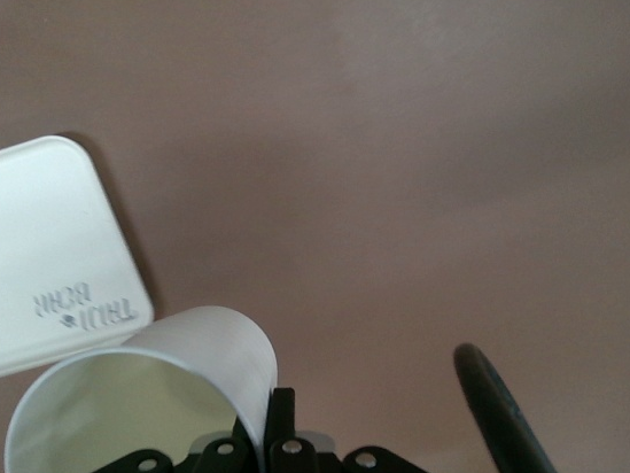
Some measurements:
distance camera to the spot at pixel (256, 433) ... 5 in
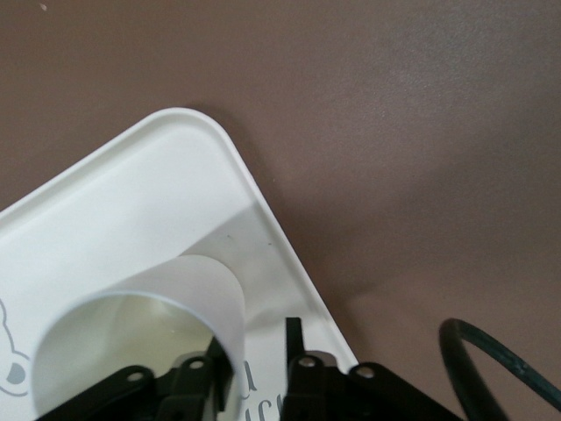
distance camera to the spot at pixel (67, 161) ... 8 in
